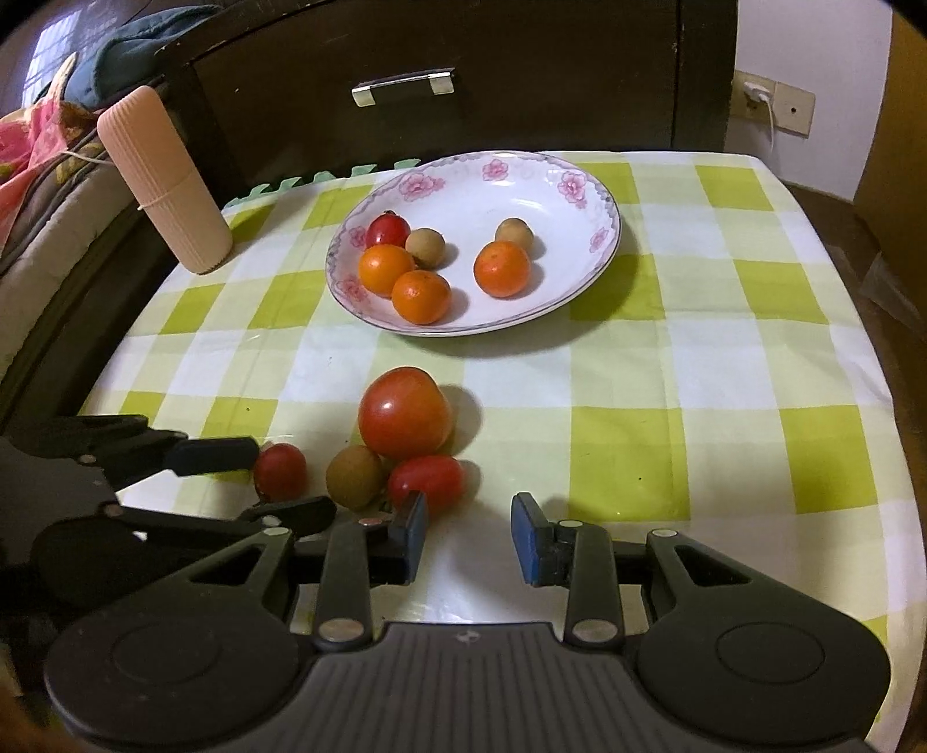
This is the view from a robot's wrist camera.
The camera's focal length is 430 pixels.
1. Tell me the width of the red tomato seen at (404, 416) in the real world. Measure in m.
0.042 metres
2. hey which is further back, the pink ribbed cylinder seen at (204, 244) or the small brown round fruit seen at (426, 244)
the pink ribbed cylinder
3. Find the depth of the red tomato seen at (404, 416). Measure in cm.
18.6 centimetres
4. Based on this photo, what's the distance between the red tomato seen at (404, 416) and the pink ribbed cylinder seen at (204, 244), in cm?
28.9 centimetres
